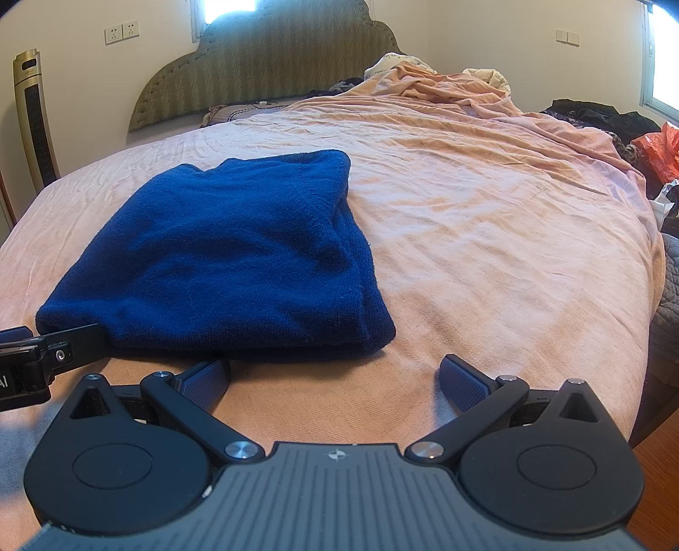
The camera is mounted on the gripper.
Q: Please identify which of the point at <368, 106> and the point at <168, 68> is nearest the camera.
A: The point at <368, 106>
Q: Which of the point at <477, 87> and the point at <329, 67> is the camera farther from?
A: The point at <329, 67>
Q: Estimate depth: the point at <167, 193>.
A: Approximately 22 centimeters
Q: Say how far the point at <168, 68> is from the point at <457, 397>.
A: Approximately 167 centimeters
